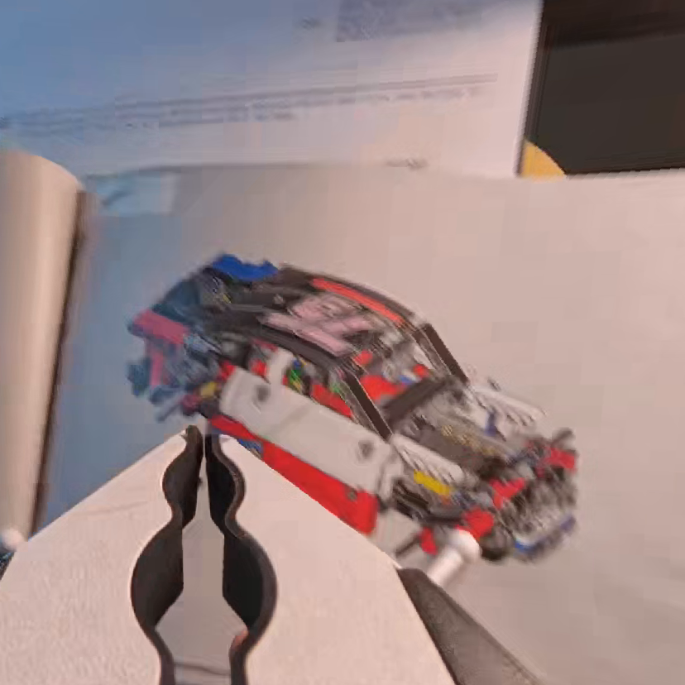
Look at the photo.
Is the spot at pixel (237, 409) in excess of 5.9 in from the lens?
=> Yes
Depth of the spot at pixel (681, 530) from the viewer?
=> Relative to the camera, the spot at pixel (681, 530) sits at a depth of 8.8 in.
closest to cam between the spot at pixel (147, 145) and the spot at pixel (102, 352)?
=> Between the spot at pixel (102, 352) and the spot at pixel (147, 145), the nearer to the camera turns out to be the spot at pixel (102, 352).
